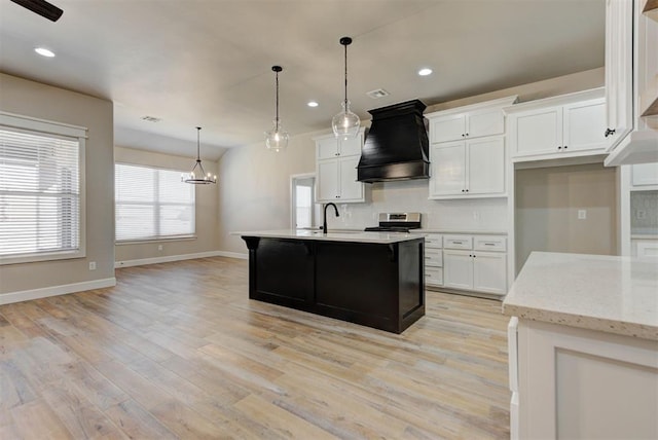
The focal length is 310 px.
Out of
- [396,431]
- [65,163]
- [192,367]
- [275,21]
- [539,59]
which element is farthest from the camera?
[65,163]

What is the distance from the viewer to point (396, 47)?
3.33 m

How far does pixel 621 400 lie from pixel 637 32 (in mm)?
1229

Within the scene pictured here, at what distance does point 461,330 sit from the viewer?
9.93 feet

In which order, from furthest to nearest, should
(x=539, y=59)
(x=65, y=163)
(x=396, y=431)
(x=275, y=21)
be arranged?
(x=65, y=163) → (x=539, y=59) → (x=275, y=21) → (x=396, y=431)

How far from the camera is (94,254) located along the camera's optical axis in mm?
4793

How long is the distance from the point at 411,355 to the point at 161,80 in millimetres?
4547

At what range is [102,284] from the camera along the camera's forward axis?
487 cm

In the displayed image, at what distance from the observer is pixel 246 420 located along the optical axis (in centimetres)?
173

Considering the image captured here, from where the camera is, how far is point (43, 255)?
4320mm

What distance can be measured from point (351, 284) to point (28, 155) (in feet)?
15.7

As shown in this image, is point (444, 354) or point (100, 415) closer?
point (100, 415)

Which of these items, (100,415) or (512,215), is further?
(512,215)

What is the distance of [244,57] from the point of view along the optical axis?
3.53 m

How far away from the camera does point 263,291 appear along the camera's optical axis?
4020 millimetres

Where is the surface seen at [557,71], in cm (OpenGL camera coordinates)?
(290, 188, -387)

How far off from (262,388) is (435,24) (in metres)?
3.47

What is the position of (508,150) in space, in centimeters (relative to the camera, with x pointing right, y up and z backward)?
(237, 92, -404)

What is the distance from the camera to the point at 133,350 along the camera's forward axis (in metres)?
2.64

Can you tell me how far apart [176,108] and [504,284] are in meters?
5.81

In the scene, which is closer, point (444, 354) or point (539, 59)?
point (444, 354)

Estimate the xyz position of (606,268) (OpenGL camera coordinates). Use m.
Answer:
(1.24, -0.22, -1.37)

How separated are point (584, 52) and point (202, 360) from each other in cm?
501
